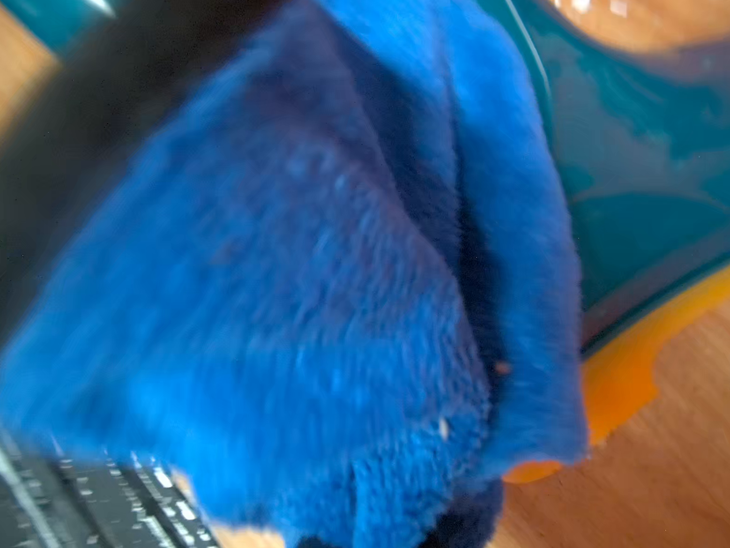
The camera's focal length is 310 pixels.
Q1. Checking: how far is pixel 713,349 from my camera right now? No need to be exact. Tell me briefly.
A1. Somewhere near 152 millimetres.

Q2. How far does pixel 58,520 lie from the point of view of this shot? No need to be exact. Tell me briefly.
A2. 178 millimetres.

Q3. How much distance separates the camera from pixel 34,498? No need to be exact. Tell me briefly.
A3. 181 millimetres or so.

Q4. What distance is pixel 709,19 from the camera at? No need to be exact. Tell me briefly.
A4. About 166 millimetres.

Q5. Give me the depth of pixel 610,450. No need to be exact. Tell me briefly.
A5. The depth is 151 millimetres.

